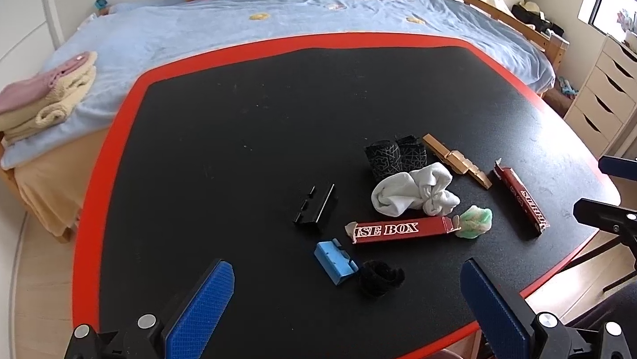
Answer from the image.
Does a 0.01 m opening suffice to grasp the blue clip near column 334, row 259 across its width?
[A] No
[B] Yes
A
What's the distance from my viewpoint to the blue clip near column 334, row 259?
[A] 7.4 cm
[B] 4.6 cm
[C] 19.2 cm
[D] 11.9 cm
C
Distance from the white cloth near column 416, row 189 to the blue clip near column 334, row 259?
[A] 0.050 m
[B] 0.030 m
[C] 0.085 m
C
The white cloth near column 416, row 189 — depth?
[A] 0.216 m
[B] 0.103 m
A
